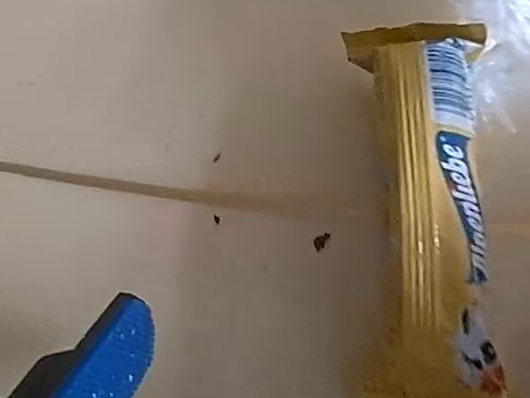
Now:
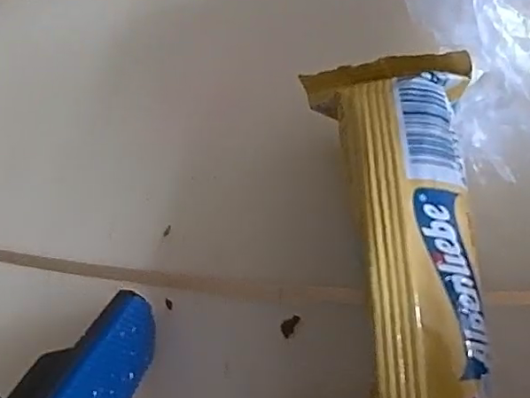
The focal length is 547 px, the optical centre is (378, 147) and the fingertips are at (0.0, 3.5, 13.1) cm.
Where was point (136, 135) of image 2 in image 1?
[187, 72]
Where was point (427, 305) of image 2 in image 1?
[443, 223]
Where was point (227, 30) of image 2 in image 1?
out of view
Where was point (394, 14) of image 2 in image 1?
out of view
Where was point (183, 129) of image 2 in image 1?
[232, 69]
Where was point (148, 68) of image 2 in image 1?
[198, 14]
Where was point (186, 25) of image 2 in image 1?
out of view
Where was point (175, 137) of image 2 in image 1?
[223, 76]
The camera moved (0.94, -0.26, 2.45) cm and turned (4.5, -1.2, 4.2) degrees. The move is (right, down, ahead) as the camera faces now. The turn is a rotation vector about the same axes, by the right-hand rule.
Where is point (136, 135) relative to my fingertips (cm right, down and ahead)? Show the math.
Match in image 1: (187, 72)
Lens distortion: too large to triangulate
Estimated depth ≈ 13.8 cm
Right of the camera ≈ -6.6 cm
Down from the camera ≈ -0.3 cm
Offset = (right, down, depth) - fingertips = (-6.6, -0.3, 13.8) - (0.0, 3.5, 13.1) = (-6.6, -3.8, 0.7) cm
Between the fingers? no
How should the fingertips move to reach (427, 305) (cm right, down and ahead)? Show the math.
Match in image 1: (443, 223)
Lens distortion: too large to triangulate
Estimated depth ≈ 8.8 cm
Right of the camera = (x - centre x) · depth / focal length = (427 - 378) · 8.8 / 547 = 0.8 cm
Down from the camera = (y - centre y) · depth / focal length = (305 - 147) · 8.8 / 547 = 2.5 cm
Offset = (right, down, depth) - fingertips = (0.8, 2.5, 8.8) - (0.0, 3.5, 13.1) = (0.8, -1.0, -4.3) cm
Between the fingers? no
